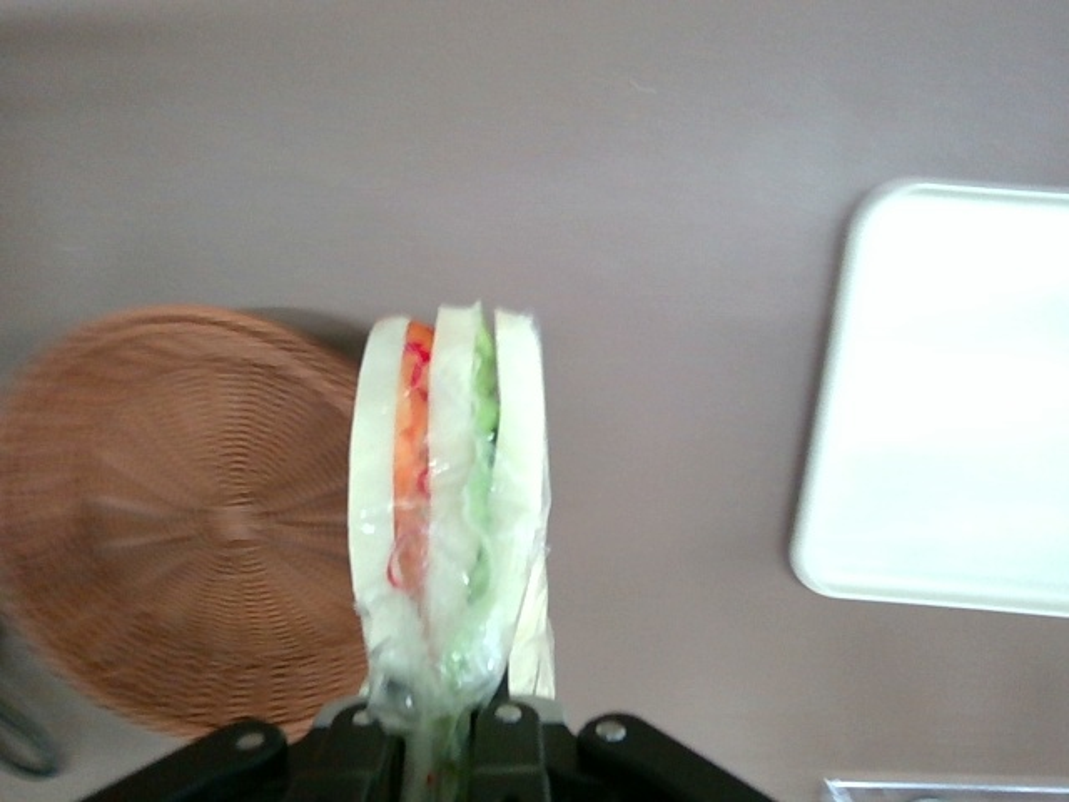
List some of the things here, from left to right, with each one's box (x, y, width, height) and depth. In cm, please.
brown wicker basket: [0, 307, 366, 428]; 43.0 cm
white tray: [792, 182, 277, 435]; 41.7 cm

